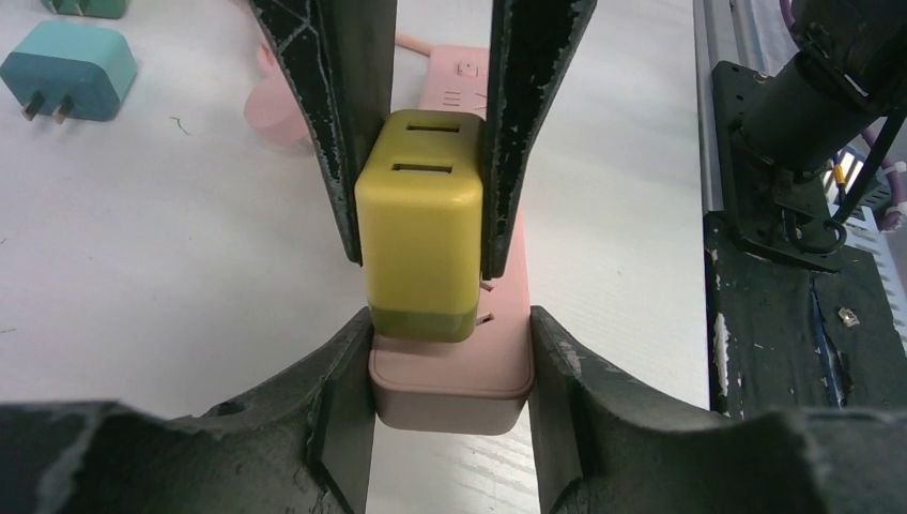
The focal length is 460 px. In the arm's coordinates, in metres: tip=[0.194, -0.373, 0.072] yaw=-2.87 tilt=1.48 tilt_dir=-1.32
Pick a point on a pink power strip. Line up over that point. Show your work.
Pink power strip: pixel (451, 388)
Spot straight below the gripper: (455, 316)
Error right in the picture ~ -0.004 m
Error up in the picture ~ -0.031 m
Picture right, in the arm's axes = (cos(yaw), sin(yaw)) = (cos(-2.87), sin(-2.87)) = (-0.963, -0.268)
Picture up, in the arm's axes = (-sin(yaw), cos(yaw)) = (0.268, -0.963)
Move = error right * picture right + error up * picture up = -0.004 * (-0.963, -0.268) + (-0.031) * (0.268, -0.963) = (-0.004, 0.031) m
Goal = tip + move = (0.194, -0.373) + (-0.004, 0.031) = (0.190, -0.342) m
Length of the move = sqrt((-0.004)**2 + 0.031**2) = 0.031 m
Lined up already (within 0.02 m)? 0.031 >= 0.02, so no
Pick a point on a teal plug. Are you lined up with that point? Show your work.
Teal plug: pixel (67, 70)
Spot straight below the gripper: (455, 316)
Error right in the picture ~ -0.187 m
Error up in the picture ~ 0.135 m
Picture right, in the arm's axes = (cos(yaw), sin(yaw)) = (cos(-2.87), sin(-2.87)) = (-0.963, -0.268)
Picture up, in the arm's axes = (-sin(yaw), cos(yaw)) = (0.268, -0.963)
Move = error right * picture right + error up * picture up = -0.187 * (-0.963, -0.268) + 0.135 * (0.268, -0.963) = (0.216, -0.080) m
Goal = tip + move = (0.194, -0.373) + (0.216, -0.080) = (0.410, -0.453) m
Length of the move = sqrt(0.216**2 + (-0.080)**2) = 0.230 m
Lined up (within 0.02 m)? 0.230 >= 0.02, so no
